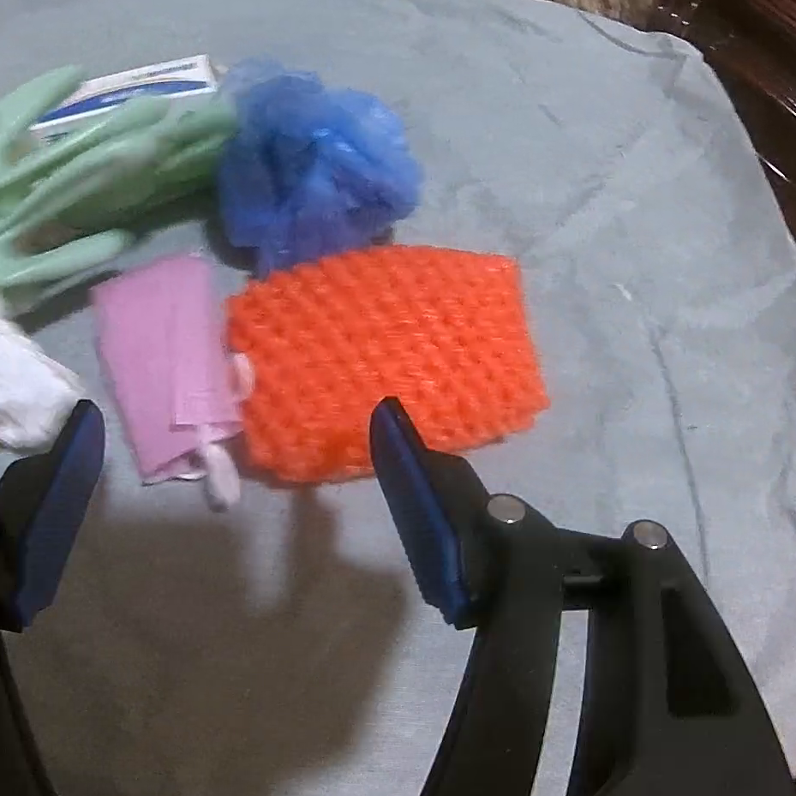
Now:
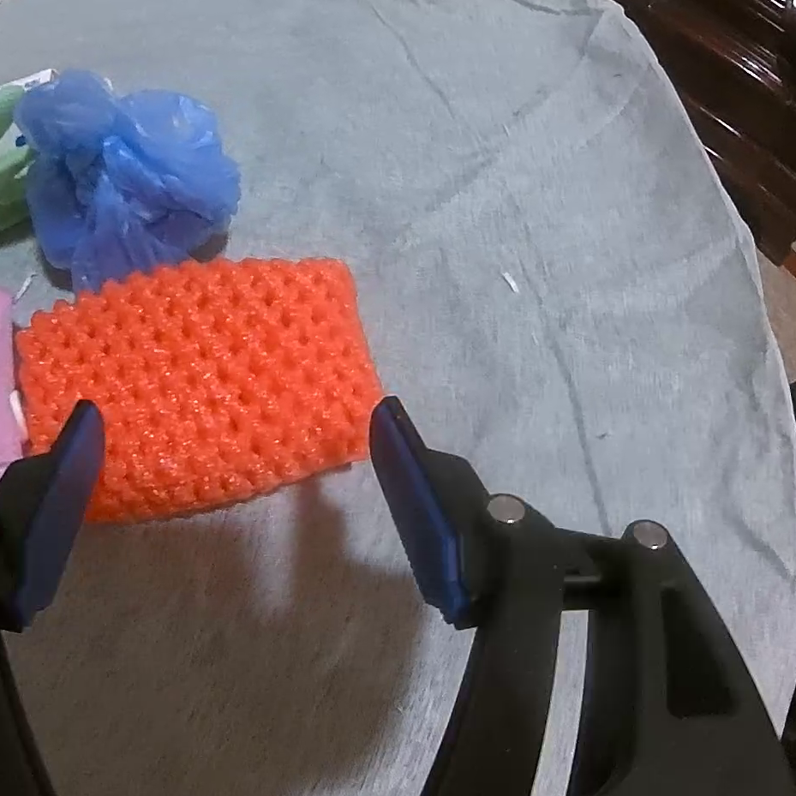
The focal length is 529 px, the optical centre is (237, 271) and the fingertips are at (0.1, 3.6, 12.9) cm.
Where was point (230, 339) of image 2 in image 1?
[437, 317]
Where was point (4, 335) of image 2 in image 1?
[212, 299]
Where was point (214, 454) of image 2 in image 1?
[428, 414]
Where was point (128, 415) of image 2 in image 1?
[357, 377]
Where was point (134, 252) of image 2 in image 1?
[330, 236]
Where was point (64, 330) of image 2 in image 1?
[288, 297]
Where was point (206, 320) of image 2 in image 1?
[418, 298]
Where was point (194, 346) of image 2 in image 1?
[411, 320]
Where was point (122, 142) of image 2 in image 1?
[338, 135]
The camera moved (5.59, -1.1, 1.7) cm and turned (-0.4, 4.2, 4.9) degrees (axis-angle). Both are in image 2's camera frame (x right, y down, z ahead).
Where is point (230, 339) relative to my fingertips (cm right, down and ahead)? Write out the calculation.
Same point in image 1: (437, 317)
Lens distortion: too large to triangulate
Estimated depth: about 15.4 cm
Right of the camera = (x - centre x) * depth / focal length = (230 - 237) * 15.4 / 529 = -0.2 cm
Down from the camera = (y - centre y) * depth / focal length = (339 - 271) * 15.4 / 529 = 2.0 cm
From the fingertips = (right, down, depth) - fingertips = (-0.2, 2.0, 15.4) - (0.1, 3.6, 12.9) = (-0.3, -1.6, 2.5) cm
Between the fingers? no
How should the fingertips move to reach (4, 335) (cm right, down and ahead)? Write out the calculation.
Same point in image 1: (212, 299)
Lens distortion: too large to triangulate
Estimated depth: about 17.3 cm
Right of the camera: about -8.2 cm
Down from the camera: about 2.3 cm
From the fingertips = (right, down, depth) - fingertips = (-8.2, 2.3, 17.3) - (0.1, 3.6, 12.9) = (-8.3, -1.3, 4.4) cm
Between the fingers? no
